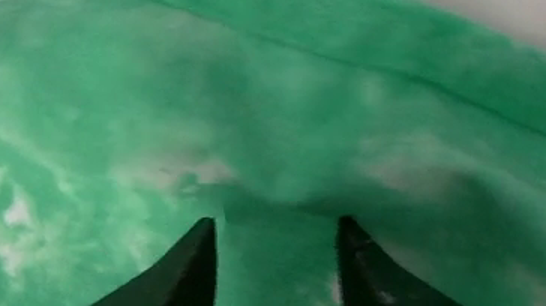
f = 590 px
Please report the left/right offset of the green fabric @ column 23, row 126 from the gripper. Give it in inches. left by 2.4
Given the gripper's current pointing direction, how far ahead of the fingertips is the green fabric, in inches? 0.7
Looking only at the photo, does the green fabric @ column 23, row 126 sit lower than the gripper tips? no
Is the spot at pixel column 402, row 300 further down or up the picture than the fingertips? down
